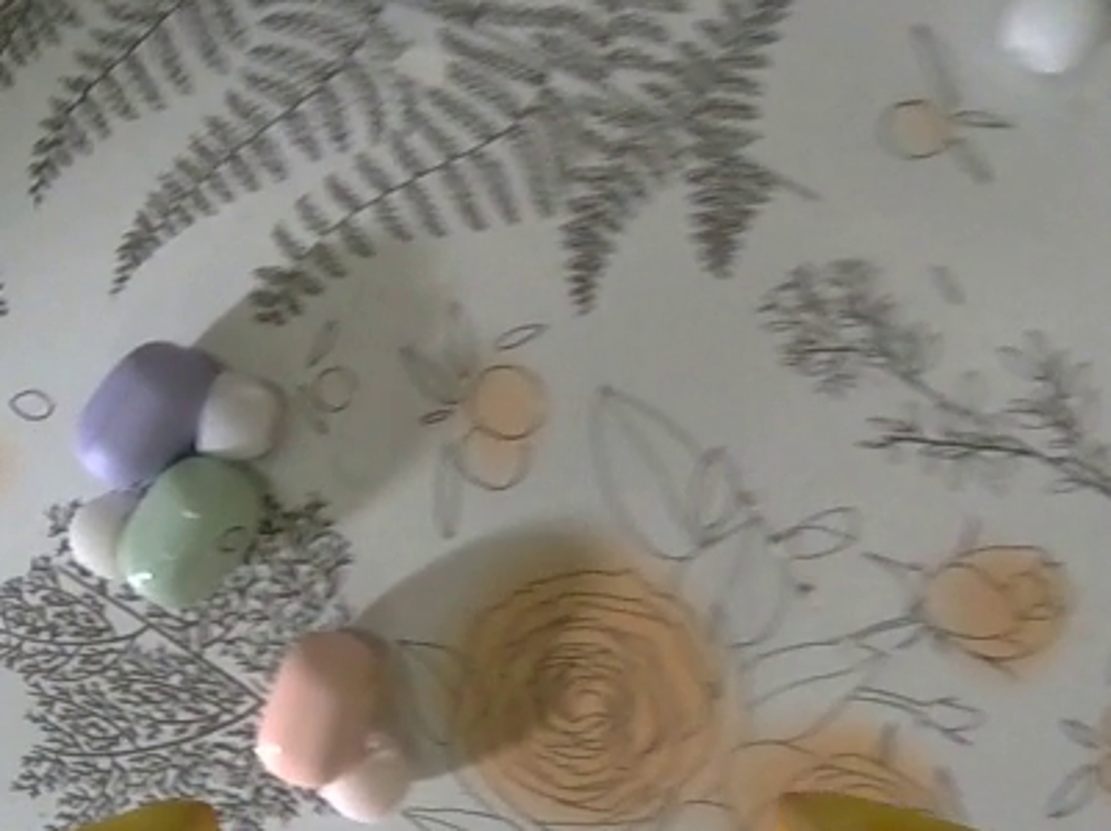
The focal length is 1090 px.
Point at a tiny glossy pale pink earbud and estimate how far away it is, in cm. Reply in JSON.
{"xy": [328, 740], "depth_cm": 14.4}
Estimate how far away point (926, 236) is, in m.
0.147
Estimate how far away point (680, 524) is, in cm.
15.1
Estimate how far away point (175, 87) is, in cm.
15.5
